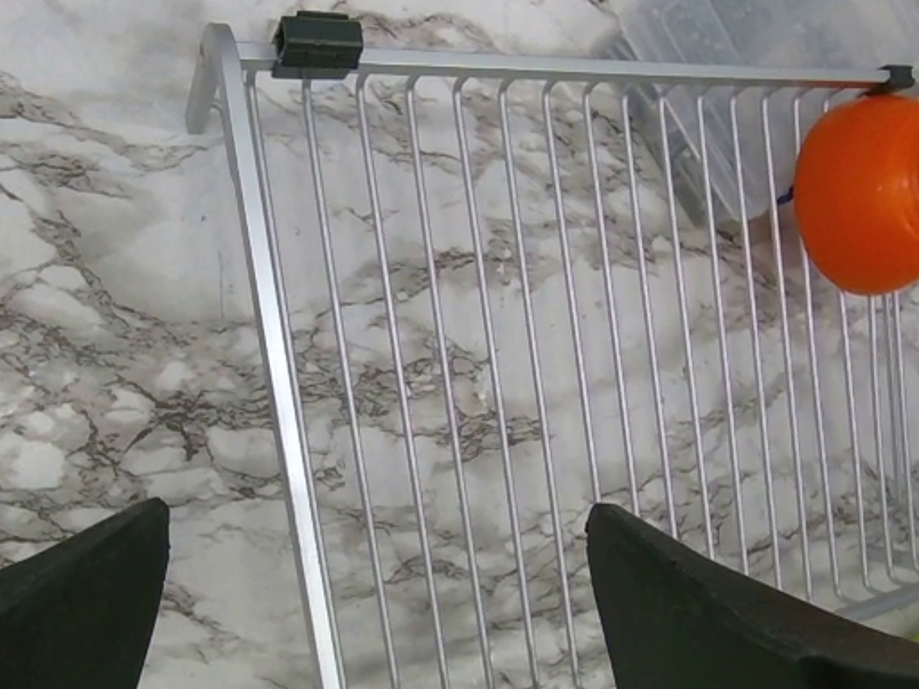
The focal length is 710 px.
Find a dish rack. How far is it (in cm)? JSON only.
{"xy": [508, 340], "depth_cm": 38.4}
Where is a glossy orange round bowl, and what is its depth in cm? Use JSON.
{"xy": [889, 164], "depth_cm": 36.1}
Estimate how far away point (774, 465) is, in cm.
45.9
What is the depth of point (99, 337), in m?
0.309
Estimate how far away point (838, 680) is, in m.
0.063
